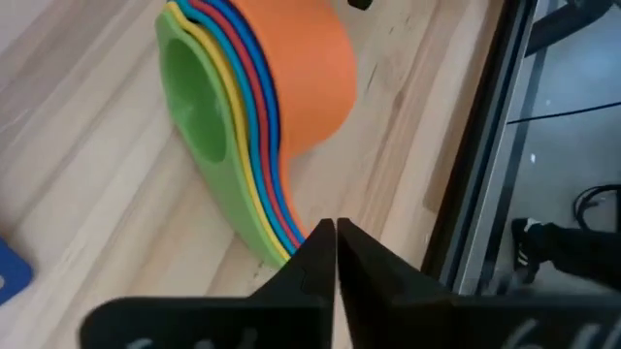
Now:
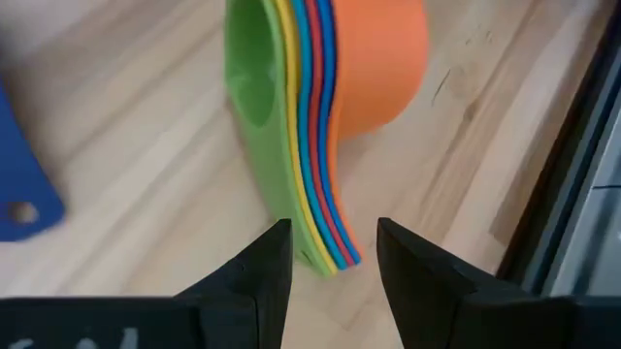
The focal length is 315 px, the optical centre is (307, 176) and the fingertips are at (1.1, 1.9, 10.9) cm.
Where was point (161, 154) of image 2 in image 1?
[120, 194]
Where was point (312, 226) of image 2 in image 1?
[272, 235]
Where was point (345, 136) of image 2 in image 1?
[294, 153]
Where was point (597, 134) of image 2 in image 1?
[499, 109]
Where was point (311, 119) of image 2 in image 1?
[263, 158]
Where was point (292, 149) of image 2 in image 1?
[248, 182]
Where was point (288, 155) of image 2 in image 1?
[245, 188]
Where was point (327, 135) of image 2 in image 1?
[278, 166]
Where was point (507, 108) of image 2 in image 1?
[429, 91]
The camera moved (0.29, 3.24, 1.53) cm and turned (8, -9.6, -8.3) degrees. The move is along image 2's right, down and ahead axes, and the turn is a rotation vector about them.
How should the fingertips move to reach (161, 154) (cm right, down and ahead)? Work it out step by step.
In image 1: (120, 194)
Lens distortion: small
Without the rotation = (120, 194) rotated by (-8, 9.6, 8.3) degrees = (180, 214)
Disparity in y = 214 − 154 = 60 px
Pixels from centre = 214 − 176 = 38 px
Depth = (focal length × move down − pixels from centre × move ahead) / disparity = (315 × 3.24 − 38 × 1.53) / 60 = (1020.6 − 58.14) / 60 = 962.46 / 60 = 16.0 cm
Right of the camera = (x − centre x) × depth / focal length = (161 − 307) × 16.0 / 315 = -7.4 cm
Down from the camera = (y − centre y) × depth / focal length = (154 − 176) × 16.0 / 315 = -1.1 cm
Offset = (right, down, depth) − fingertips = (-7.4, -1.1, 16.0) − (1.1, 1.9, 10.9) = (-8.5, -3.0, 5.1) cm
Between the fingers? no
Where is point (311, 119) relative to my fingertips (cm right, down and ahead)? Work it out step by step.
In image 1: (263, 158)
Lens distortion: small
Without the rotation = (263, 158) rotated by (-8, 9.6, 8.3) degrees = (316, 200)
Disparity in y = 200 − 119 = 81 px
Pixels from centre = 200 − 176 = 24 px
Depth = (focal length × move down − pixels from centre × move ahead) / disparity = (315 × 3.24 − 24 × 1.53) / 81 = (1020.6 − 36.72) / 81 = 983.88 / 81 = 12.1 cm
Right of the camera = (x − centre x) × depth / focal length = (311 − 307) × 12.1 / 315 = 0.2 cm
Down from the camera = (y − centre y) × depth / focal length = (119 − 176) × 12.1 / 315 = -2.2 cm
Offset = (right, down, depth) − fingertips = (0.2, -2.2, 12.1) − (1.1, 1.9, 10.9) = (-0.9, -4.1, 1.2) cm
Between the fingers? no
